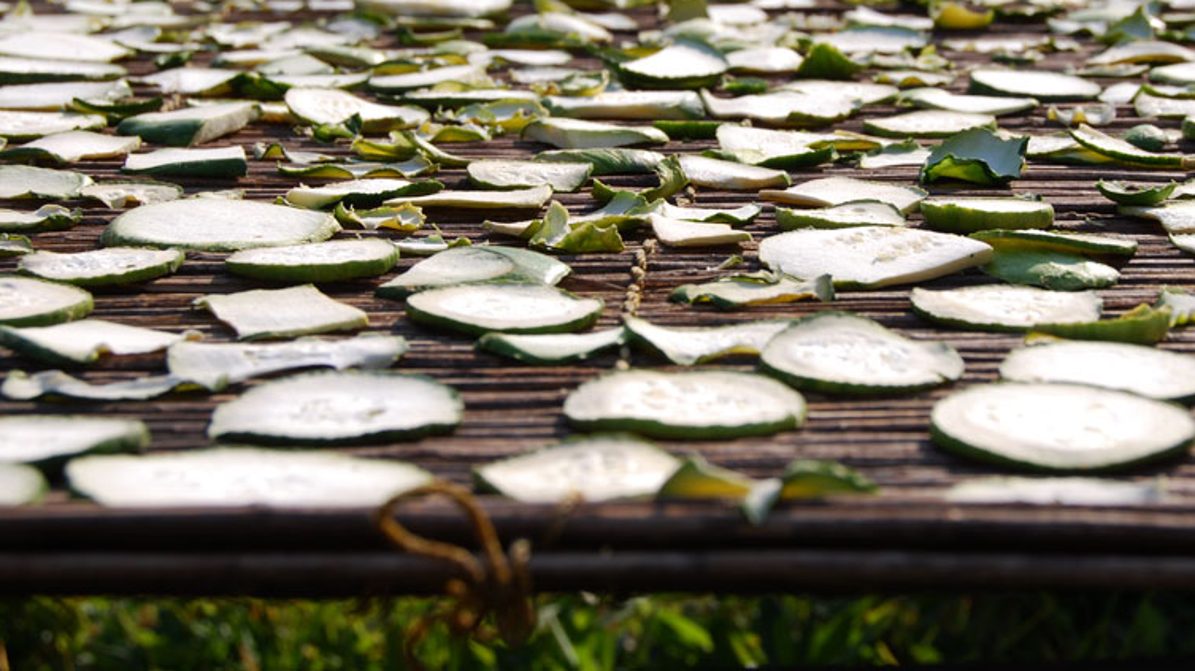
**Question:** Longest side of the drying vegetable slice at (243, 478) — how long?
**Answer:** About 9.2 centimetres.

**Question:** Depth of the drying vegetable slice at (243, 478) from the viewer?
**Answer:** About 57.2 centimetres.

